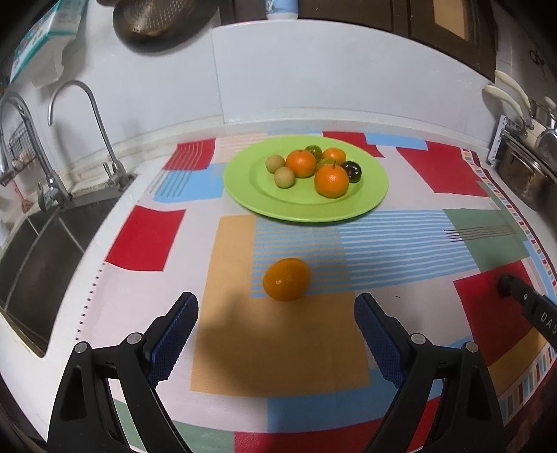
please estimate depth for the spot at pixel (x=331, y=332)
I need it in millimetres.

About 143 millimetres

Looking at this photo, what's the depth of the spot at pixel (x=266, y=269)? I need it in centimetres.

About 18.6 centimetres

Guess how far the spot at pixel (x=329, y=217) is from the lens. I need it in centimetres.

About 19.8 centimetres

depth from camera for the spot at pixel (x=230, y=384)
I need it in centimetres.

About 12.0 centimetres

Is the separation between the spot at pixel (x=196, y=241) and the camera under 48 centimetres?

Yep

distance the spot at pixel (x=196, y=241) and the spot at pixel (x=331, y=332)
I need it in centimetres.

About 15.8 centimetres

